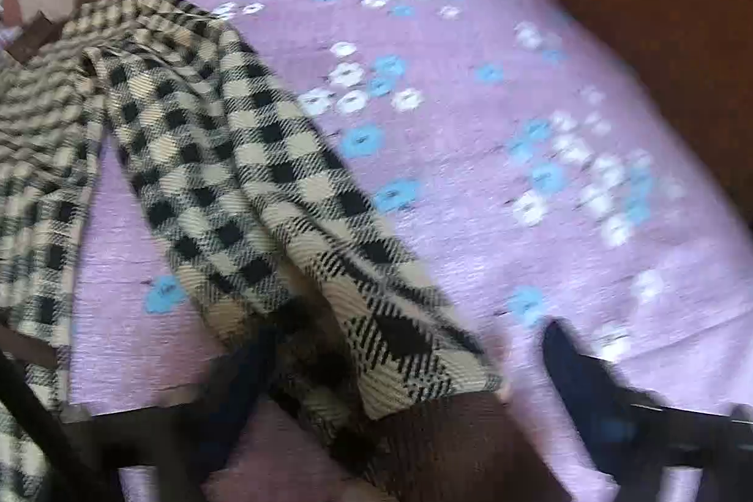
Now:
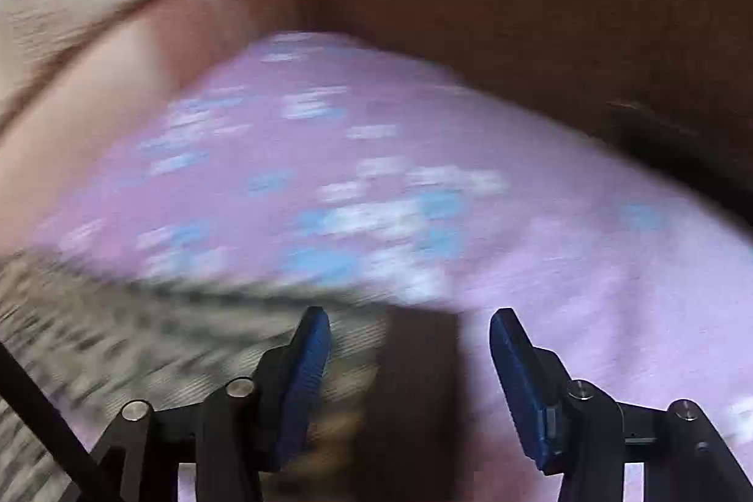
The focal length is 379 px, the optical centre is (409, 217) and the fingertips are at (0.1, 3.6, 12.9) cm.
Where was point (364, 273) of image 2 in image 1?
[575, 194]
